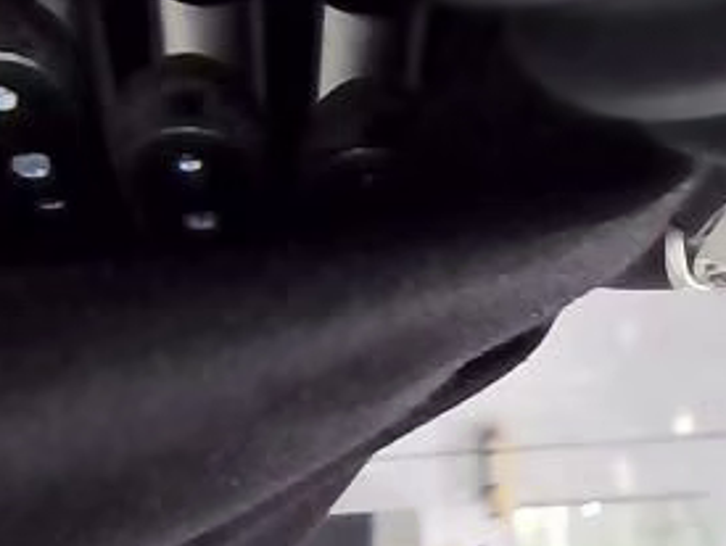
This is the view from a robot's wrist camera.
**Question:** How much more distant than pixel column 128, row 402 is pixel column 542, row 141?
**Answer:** 0.021 m

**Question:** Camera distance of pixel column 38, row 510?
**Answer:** 0.063 m

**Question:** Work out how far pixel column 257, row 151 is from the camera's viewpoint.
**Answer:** 0.082 m

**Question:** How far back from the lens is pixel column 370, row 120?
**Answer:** 0.083 m

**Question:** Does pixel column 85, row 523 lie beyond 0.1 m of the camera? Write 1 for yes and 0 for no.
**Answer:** 0

